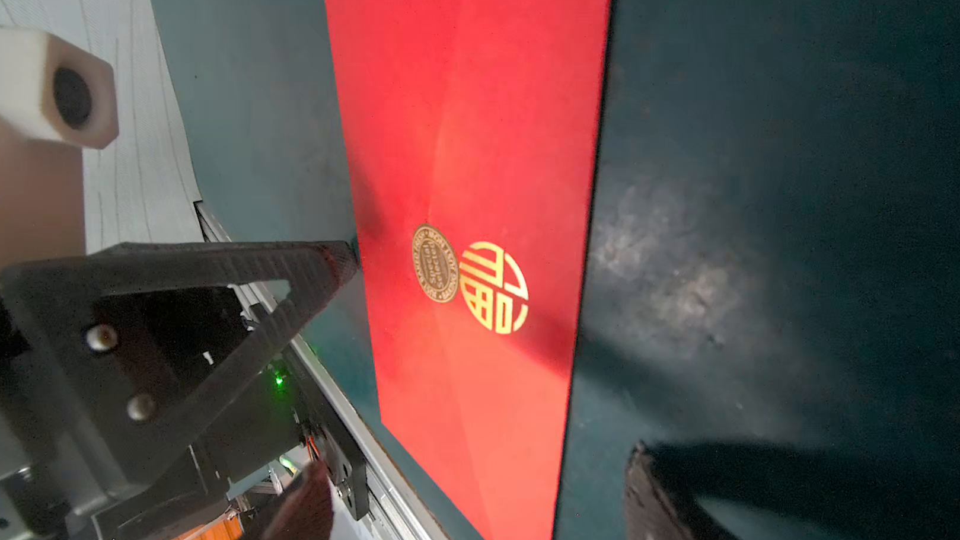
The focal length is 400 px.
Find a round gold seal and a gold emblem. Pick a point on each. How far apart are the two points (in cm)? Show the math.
Round gold seal: pixel (434, 257), depth ≈ 13.1 cm
Gold emblem: pixel (493, 297), depth ≈ 11.5 cm
Gap across the image ≈ 2.1 cm
Depth gap = 13.1 - 11.5 = 1.6 cm
Distance = sqrt(gap across the image^2 + depth gap^2) = sqrt(2.1^2 + 1.6^2) = 2.6 cm
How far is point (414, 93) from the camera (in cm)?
11.4
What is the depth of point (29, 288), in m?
0.10
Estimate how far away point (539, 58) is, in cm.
8.2
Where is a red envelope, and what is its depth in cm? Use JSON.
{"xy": [469, 0], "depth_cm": 9.0}
